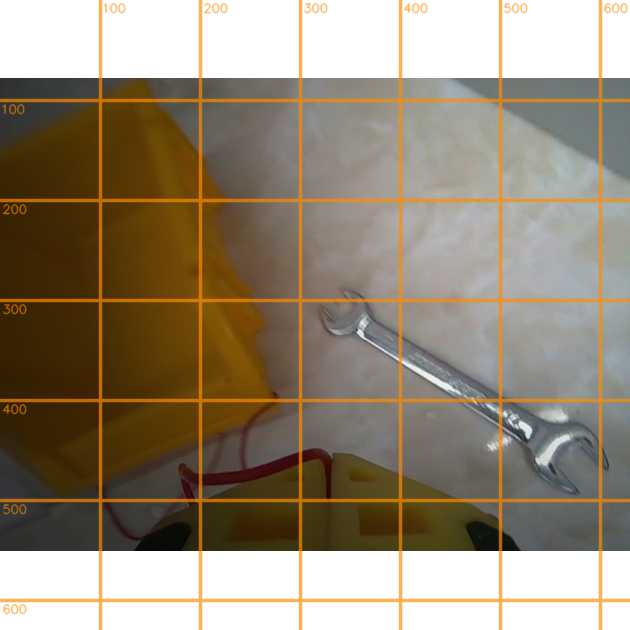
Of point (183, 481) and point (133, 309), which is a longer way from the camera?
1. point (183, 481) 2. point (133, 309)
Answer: 2
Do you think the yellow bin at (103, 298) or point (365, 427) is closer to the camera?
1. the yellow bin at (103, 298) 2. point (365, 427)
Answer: 2
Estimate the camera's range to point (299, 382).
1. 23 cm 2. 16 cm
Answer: 1
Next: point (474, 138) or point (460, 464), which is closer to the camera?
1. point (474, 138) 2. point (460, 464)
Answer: 2
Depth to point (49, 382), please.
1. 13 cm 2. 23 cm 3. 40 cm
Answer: 2
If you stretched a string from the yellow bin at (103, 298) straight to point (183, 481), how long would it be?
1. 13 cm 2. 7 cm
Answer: 1
